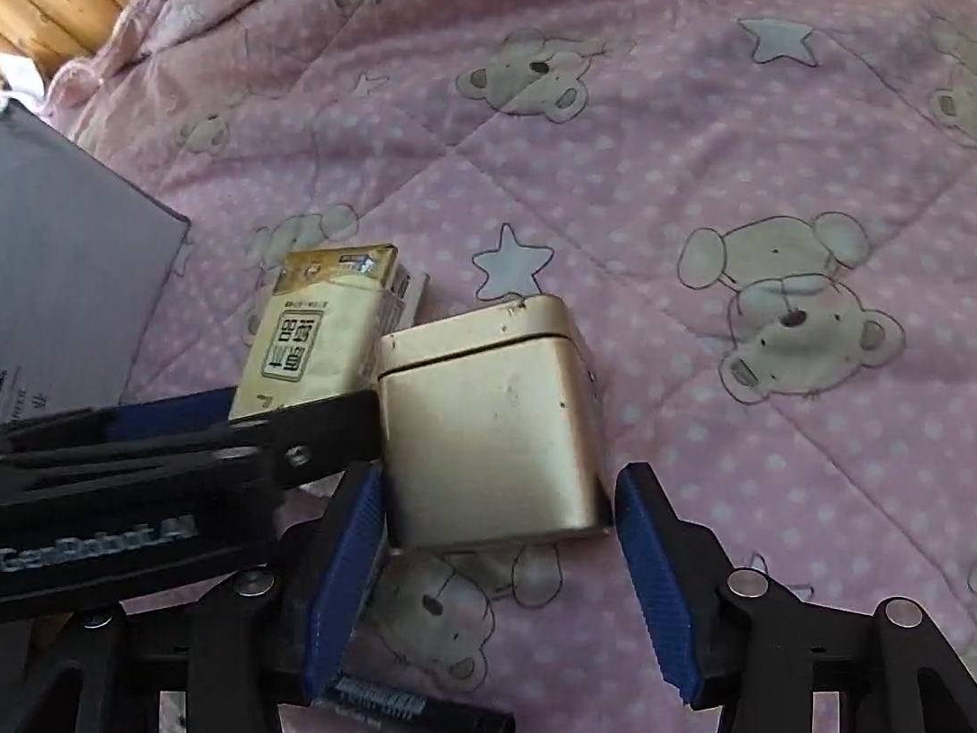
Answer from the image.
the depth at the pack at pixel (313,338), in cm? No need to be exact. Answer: 16 cm
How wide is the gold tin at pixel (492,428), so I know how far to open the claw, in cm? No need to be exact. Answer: 5 cm
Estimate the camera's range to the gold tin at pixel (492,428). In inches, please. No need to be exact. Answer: 4 in
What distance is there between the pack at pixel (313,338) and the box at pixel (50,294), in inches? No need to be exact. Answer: 6 in
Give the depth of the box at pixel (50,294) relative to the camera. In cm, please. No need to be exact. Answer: 19 cm
